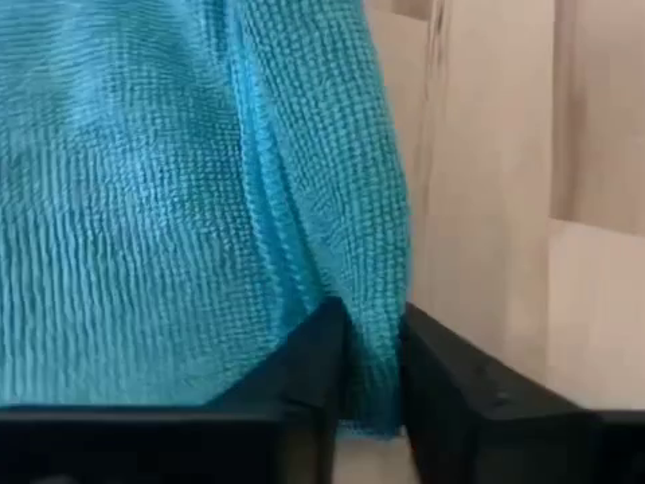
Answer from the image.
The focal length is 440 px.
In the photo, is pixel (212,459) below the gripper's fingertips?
Yep
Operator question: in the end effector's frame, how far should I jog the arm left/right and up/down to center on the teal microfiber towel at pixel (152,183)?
5.4 centimetres to the left, 3.4 centimetres up
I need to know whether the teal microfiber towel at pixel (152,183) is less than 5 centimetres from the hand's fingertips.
Nope
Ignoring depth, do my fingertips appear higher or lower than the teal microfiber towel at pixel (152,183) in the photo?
Lower
